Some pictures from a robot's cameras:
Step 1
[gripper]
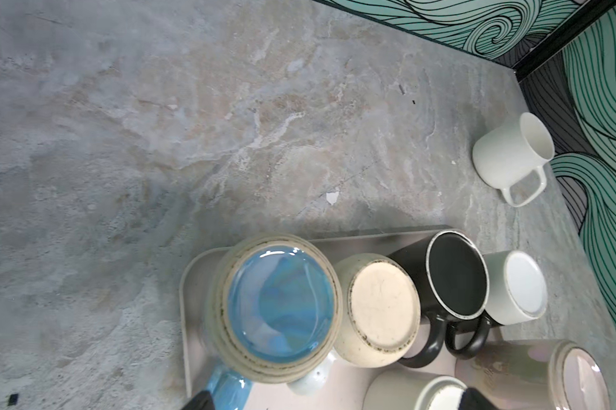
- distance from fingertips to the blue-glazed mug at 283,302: 85 millimeters
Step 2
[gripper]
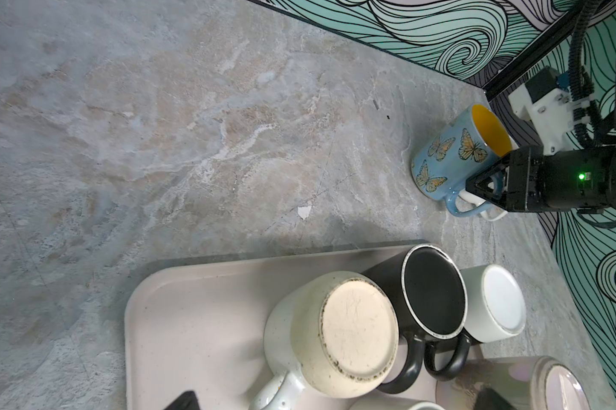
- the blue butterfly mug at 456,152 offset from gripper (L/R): Right: 165 millimeters
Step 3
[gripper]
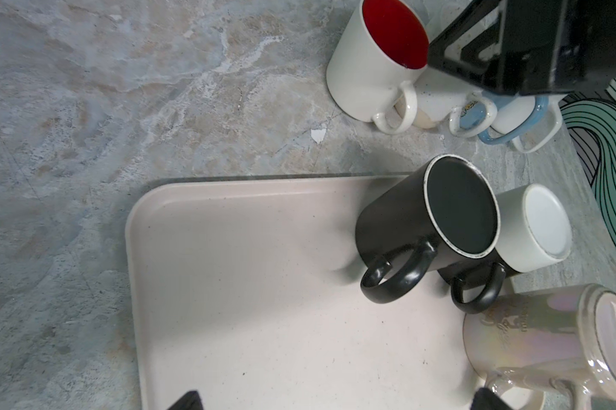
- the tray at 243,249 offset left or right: Left: 73 millimeters
